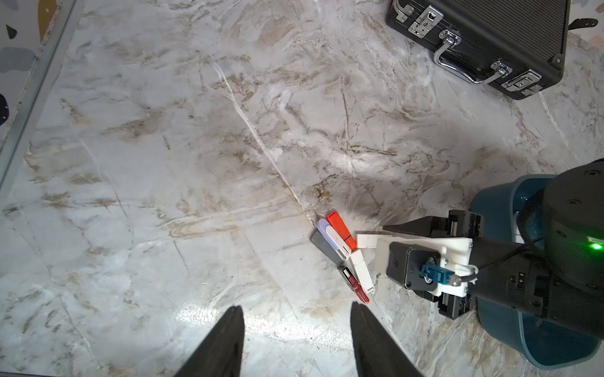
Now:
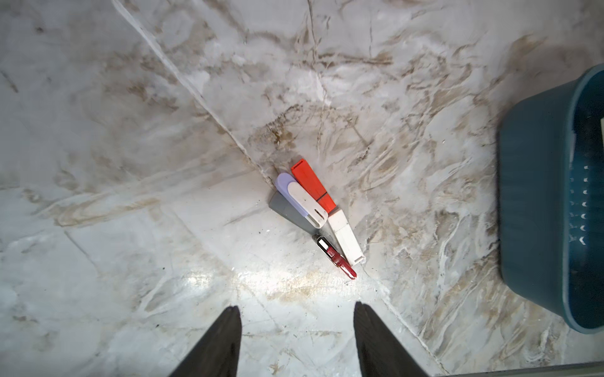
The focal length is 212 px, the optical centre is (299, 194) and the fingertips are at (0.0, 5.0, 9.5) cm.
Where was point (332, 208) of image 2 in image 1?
[353, 247]
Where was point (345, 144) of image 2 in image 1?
[364, 204]
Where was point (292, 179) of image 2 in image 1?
[328, 223]
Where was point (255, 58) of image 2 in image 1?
[312, 143]
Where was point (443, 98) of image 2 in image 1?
[431, 180]
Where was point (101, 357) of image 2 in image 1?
[174, 342]
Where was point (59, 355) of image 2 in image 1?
[145, 335]
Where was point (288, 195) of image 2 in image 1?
[325, 234]
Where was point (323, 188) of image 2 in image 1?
[348, 232]
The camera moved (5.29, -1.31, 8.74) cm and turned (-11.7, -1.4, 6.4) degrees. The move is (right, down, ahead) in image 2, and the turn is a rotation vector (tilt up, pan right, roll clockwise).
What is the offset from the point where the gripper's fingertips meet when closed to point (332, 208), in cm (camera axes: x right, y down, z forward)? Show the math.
Same point in image 1: (353, 247)
Lens distortion: small
With the camera's turn undone = (353, 247) rotated by (11.7, 1.4, -6.4) degrees = (360, 196)
Shift in x = 360 - 332 = 28 px
Pixels from centre = 360 - 299 = 61 px
Depth = (focal length * move right - pixels from centre * move ahead) / shift = (212 * 5.29 - 61 * 8.74) / 28 = (1121.48 - 533.14) / 28 = 588.34 / 28 = 21.0 cm
Right of the camera = (x - centre x) * depth / focal length = (332 - 299) * 21.0 / 212 = 3.3 cm
Down from the camera = (y - centre y) * depth / focal length = (208 - 194) * 21.0 / 212 = 1.4 cm
From the fingertips = (right, down, depth) - fingertips = (3.3, 1.4, 21.0) - (0.0, 5.0, 9.5) = (3.3, -3.6, 11.5) cm
Between the fingers? no
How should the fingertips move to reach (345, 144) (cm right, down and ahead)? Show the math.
Same point in image 1: (364, 204)
Lens distortion: small
With the camera's turn undone = (364, 204) rotated by (11.7, 1.4, -6.4) degrees = (369, 153)
Shift in x = 369 - 345 = 24 px
Pixels from centre = 369 - 299 = 70 px
Depth = (focal length * move right - pixels from centre * move ahead) / shift = (212 * 5.29 - 70 * 8.74) / 24 = (1121.48 - 611.8) / 24 = 509.68 / 24 = 21.2 cm
Right of the camera: about 4.7 cm
Down from the camera: about -4.6 cm
From the fingertips = (right, down, depth) - fingertips = (4.7, -4.6, 21.2) - (0.0, 5.0, 9.5) = (4.7, -9.6, 11.7) cm
Between the fingers? no
